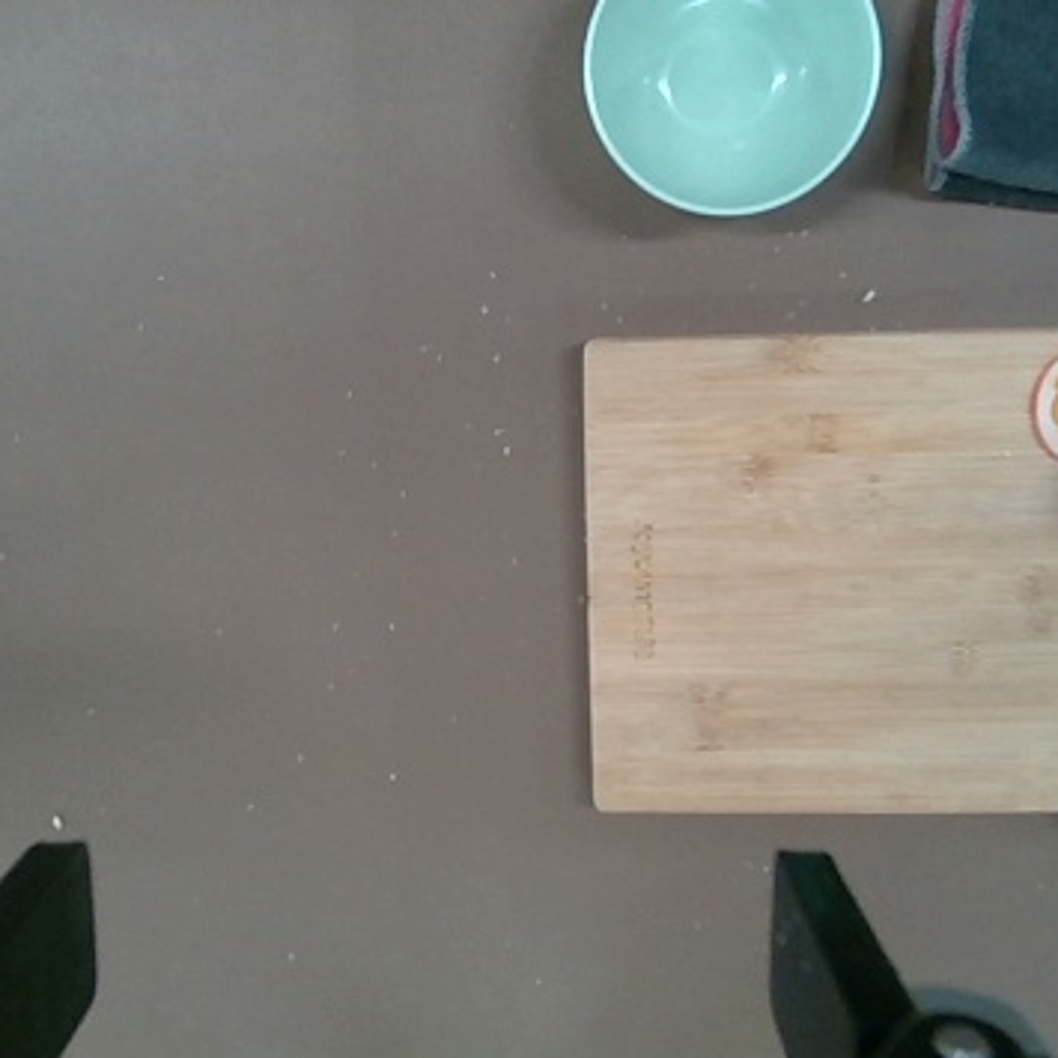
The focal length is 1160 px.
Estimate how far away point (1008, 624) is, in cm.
54.7
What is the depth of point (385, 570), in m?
0.582
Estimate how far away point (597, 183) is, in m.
0.535
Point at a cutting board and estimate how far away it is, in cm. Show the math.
Location: (844, 570)
Edges: (952, 332), (952, 812)
Size in pixels = 812 - 332 = 480 px
Physical size ~ 23.8 cm
Depth = focal length * physical size / size in pixels = 1160 * 23.8 / 480 = 57.5 cm
